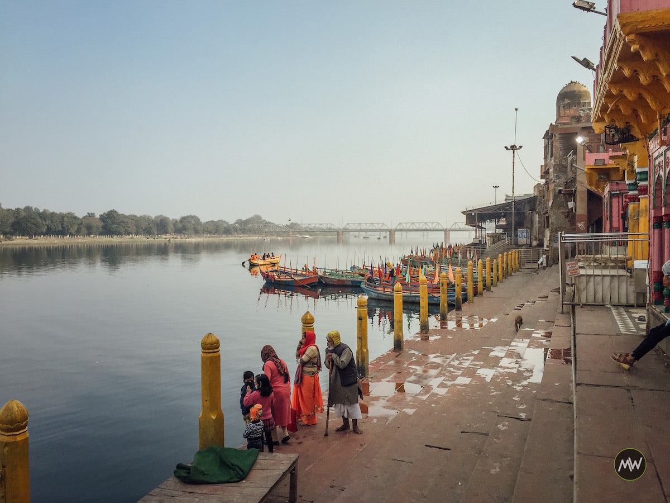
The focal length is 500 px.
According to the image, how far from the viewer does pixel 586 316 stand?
9.48 m

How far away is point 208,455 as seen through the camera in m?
4.46

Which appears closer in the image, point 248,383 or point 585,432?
point 585,432

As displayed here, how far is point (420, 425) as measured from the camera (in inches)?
261

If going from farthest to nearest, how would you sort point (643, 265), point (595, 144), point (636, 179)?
point (595, 144) > point (636, 179) > point (643, 265)

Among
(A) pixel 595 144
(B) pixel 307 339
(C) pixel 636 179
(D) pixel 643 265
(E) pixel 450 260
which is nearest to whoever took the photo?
(B) pixel 307 339

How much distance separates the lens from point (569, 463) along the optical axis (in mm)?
4707

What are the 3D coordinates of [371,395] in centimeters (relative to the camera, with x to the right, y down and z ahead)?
(59, 238, 823)

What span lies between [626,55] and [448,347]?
7.01 m

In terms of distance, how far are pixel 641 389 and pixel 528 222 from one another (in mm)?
48457

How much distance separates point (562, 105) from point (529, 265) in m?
14.8

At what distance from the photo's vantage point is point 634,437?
422cm

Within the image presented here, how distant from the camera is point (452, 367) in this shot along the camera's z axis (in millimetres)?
9594

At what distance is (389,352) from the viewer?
11.5 meters

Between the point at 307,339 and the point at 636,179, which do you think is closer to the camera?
the point at 307,339

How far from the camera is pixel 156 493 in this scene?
404 centimetres

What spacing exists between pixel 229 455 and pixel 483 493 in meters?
2.36

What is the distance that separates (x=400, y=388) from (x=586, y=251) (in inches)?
287

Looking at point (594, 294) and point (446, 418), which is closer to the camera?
point (446, 418)

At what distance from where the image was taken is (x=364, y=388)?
8.63 meters

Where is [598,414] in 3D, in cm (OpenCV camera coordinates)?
(251, 156, 476)

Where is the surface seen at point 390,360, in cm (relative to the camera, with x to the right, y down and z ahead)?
(119, 233, 1069)

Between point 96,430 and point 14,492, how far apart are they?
27.1 ft
